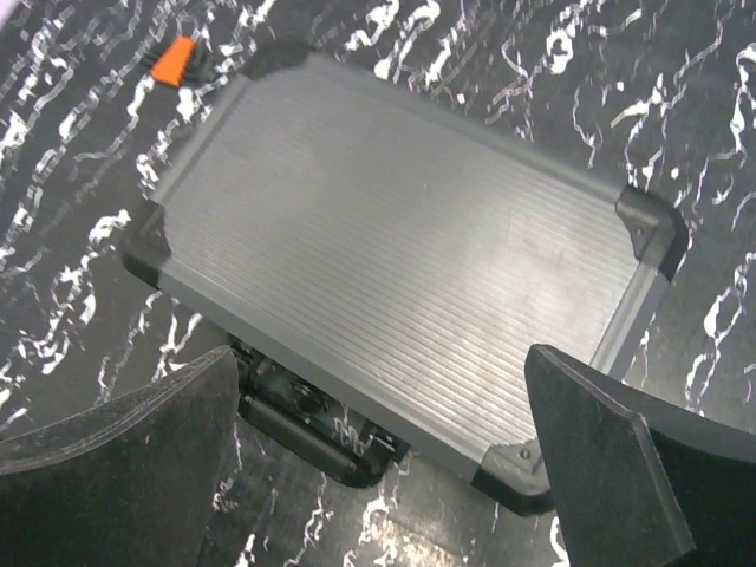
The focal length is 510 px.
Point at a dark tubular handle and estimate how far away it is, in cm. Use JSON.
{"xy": [352, 469], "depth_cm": 36.8}
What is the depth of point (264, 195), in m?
0.34
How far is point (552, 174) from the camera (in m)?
0.32
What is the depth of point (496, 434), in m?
0.29
